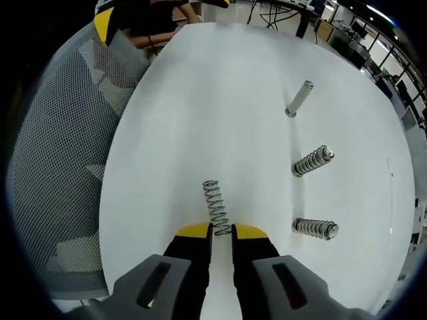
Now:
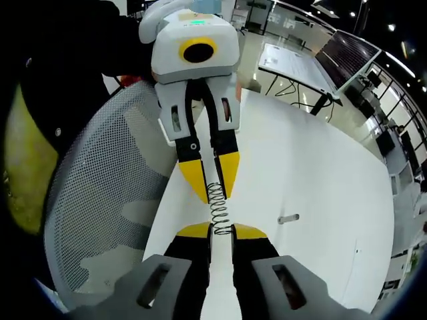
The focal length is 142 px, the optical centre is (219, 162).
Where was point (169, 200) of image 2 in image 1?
[128, 116]
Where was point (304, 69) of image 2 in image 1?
out of view
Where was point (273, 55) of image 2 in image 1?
out of view
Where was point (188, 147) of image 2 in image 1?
moved
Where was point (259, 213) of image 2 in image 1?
[254, 104]
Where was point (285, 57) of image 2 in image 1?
out of view
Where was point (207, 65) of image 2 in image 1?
out of view
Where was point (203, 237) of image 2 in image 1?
on the gripper
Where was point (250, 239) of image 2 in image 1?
on the gripper
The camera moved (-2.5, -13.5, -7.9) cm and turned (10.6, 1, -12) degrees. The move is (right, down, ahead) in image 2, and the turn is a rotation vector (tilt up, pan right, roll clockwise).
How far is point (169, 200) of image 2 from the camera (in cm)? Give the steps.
Match in image 1: (128, 116)
Lens distortion: too large to triangulate
Depth by eye: about 25.7 cm
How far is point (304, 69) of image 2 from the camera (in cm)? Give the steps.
Match in image 1: out of view, so can't triangulate
Depth by eye: about 33.8 cm
